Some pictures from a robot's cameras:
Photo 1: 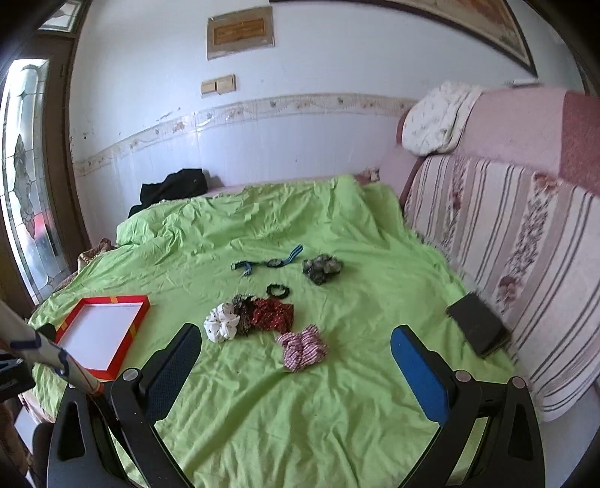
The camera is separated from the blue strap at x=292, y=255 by 26 in.
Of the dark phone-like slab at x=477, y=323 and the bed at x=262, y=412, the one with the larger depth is the dark phone-like slab.
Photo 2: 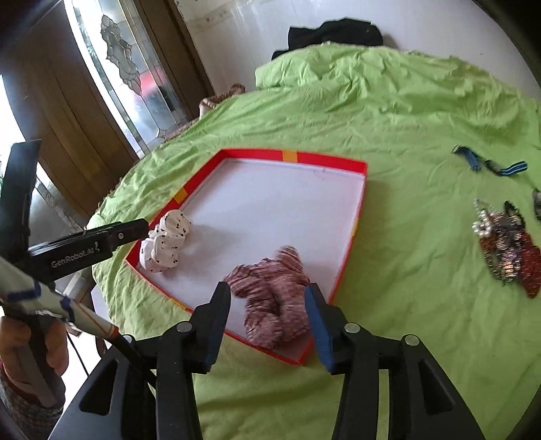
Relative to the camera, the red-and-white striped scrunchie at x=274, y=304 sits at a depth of 6 in.
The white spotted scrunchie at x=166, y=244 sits 9 in from the camera.
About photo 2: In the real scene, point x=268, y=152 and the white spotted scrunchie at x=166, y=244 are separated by 9 in, point to point.
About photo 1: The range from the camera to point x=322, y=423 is 9 in.
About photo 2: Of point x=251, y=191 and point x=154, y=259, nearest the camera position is point x=154, y=259.
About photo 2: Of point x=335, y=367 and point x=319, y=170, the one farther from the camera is point x=319, y=170.
